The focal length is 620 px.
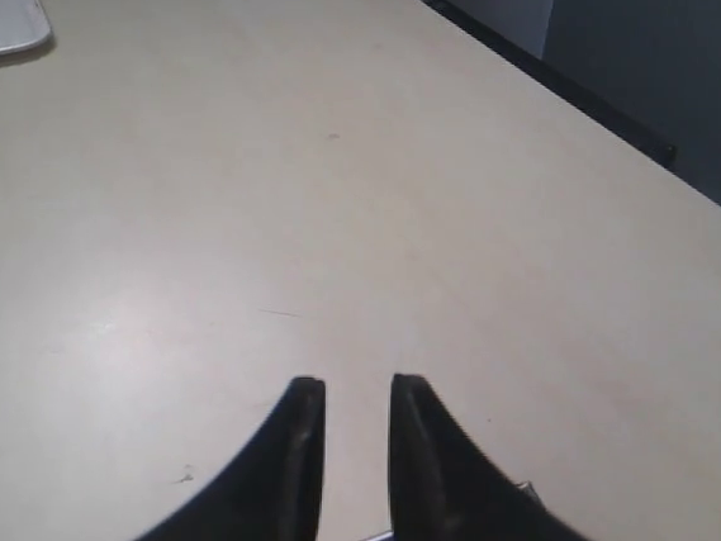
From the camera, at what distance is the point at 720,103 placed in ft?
2.416

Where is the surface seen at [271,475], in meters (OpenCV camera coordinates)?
(-0.011, 0.026, 0.082)

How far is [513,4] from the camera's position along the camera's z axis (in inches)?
41.06

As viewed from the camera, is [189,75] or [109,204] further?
[189,75]

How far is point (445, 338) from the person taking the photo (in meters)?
0.334

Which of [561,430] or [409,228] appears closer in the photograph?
[561,430]

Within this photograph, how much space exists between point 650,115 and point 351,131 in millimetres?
543

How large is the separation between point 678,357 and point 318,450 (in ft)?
0.935

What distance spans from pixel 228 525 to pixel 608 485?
24.9 cm

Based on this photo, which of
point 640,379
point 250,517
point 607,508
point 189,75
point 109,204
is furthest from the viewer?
point 189,75

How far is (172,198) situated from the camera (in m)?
0.417

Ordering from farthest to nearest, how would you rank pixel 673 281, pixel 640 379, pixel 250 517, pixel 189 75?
pixel 189 75
pixel 673 281
pixel 640 379
pixel 250 517

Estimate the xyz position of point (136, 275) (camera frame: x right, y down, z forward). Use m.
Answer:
(-0.130, 0.003, 0.364)

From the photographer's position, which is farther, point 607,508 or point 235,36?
point 235,36

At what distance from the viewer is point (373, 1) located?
2.186 ft

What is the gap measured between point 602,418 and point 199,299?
218 mm

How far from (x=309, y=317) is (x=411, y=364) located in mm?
62

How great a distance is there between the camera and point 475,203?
419mm

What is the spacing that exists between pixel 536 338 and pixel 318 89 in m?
0.301

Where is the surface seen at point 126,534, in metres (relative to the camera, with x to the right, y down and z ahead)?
(-0.095, 0.107, 0.259)

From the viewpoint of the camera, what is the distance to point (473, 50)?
0.586 m

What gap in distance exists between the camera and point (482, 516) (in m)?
0.073

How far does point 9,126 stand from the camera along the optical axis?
477 millimetres
